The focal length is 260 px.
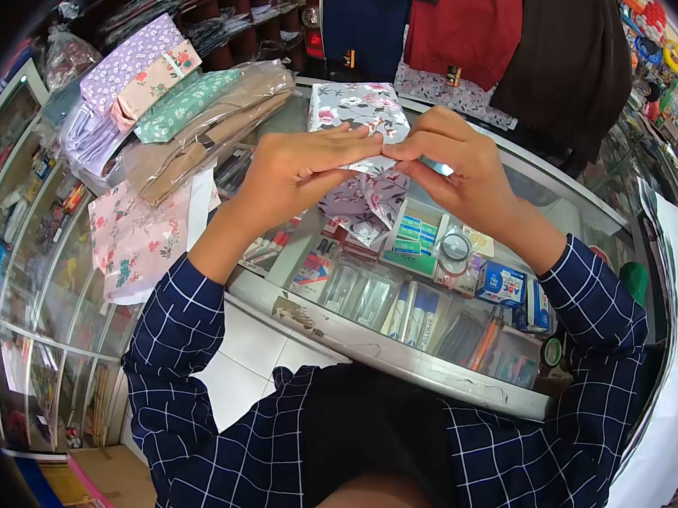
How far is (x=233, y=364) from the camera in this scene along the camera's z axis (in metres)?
1.334

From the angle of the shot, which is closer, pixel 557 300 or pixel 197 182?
pixel 557 300

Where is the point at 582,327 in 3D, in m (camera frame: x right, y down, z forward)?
(0.220, 0.066, 0.154)

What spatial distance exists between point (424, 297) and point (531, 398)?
279 millimetres

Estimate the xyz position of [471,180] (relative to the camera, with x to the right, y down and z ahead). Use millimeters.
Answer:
(88, -50, 156)

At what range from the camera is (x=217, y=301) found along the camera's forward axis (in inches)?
8.84

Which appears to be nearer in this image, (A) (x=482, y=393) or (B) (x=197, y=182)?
(A) (x=482, y=393)

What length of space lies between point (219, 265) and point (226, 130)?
0.688ft

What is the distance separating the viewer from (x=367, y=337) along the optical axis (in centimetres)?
22.1

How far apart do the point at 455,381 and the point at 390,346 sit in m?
0.069

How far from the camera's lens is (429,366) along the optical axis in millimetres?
206

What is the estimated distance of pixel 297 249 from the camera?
0.272 m

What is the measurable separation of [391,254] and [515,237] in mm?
300

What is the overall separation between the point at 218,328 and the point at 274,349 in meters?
1.048

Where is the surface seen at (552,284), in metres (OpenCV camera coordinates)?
(0.186, 0.026, 0.172)

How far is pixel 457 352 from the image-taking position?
39.4 centimetres

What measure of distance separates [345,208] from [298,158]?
107mm

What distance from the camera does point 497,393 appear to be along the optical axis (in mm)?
188

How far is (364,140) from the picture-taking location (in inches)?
7.80

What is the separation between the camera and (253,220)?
20.7 centimetres
